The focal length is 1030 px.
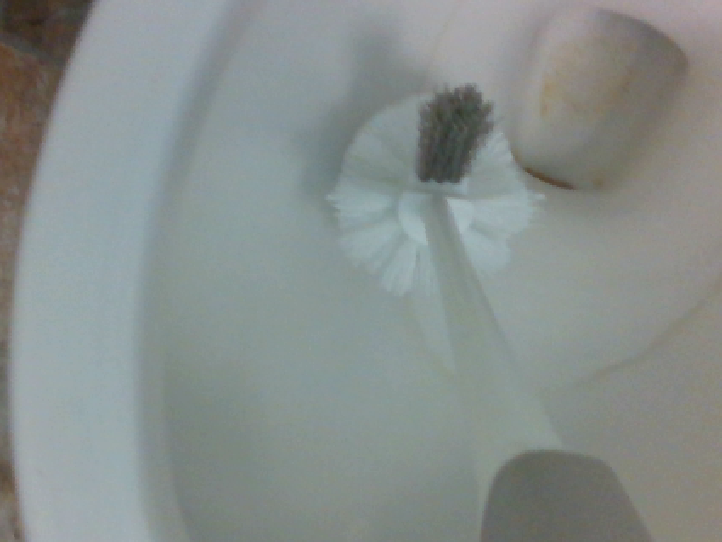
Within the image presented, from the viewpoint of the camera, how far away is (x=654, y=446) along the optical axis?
18.30 inches

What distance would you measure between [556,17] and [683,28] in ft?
0.190

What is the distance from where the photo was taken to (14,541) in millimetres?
692

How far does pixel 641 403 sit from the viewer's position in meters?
0.483

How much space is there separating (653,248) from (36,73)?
0.435 meters

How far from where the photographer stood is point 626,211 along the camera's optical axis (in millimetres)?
532

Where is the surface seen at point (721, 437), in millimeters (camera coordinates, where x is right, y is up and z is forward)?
(153, -71, 454)

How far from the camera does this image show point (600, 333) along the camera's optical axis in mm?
504

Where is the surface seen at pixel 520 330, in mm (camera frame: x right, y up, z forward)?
(77, -29, 506)

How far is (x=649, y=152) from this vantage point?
537mm

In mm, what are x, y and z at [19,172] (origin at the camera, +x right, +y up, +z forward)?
(-238, 69, 709)

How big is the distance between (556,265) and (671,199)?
66 mm

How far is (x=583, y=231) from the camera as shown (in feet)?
1.733

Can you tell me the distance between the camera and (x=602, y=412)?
0.486 metres

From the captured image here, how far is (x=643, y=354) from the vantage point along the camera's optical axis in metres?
0.502
